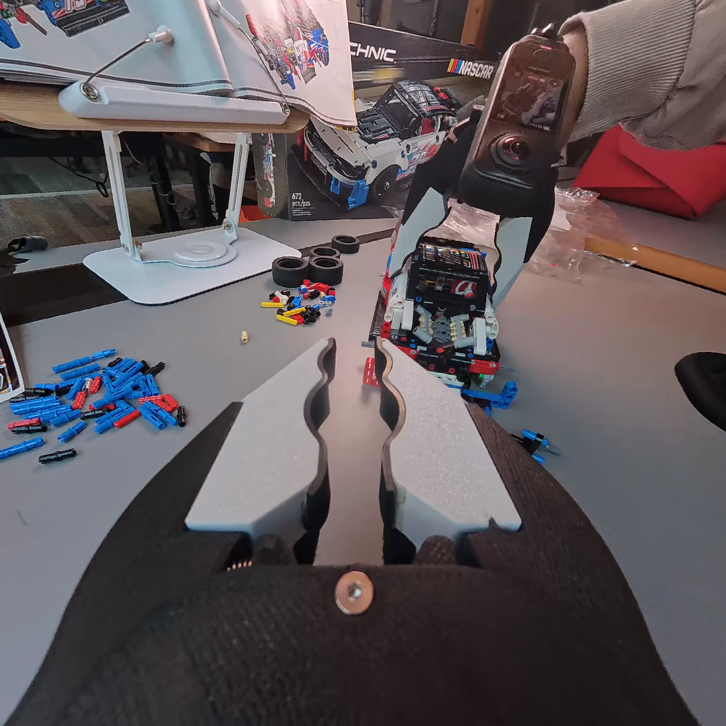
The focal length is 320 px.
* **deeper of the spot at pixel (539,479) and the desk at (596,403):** desk at (596,403)
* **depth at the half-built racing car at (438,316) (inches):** 11.7
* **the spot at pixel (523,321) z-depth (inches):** 15.2
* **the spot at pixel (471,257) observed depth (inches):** 12.9
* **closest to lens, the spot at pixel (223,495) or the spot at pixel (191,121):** spot at pixel (223,495)
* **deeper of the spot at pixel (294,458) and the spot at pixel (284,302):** spot at pixel (284,302)
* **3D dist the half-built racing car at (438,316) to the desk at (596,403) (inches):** 6.1
